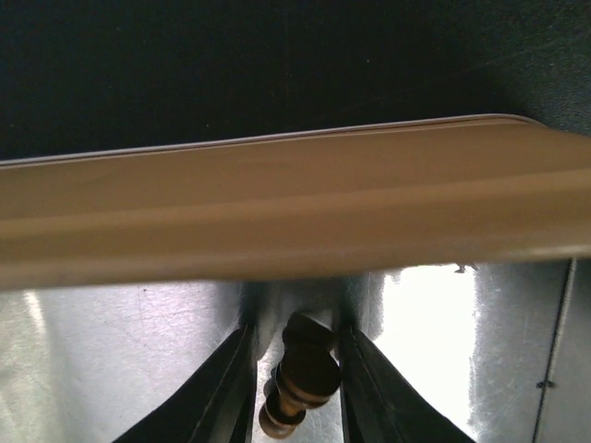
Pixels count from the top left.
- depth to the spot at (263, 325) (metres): 0.097
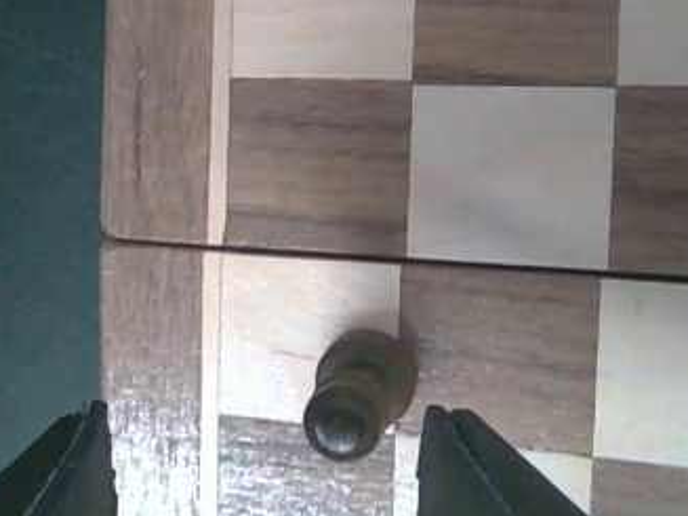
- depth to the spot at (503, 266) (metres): 0.135
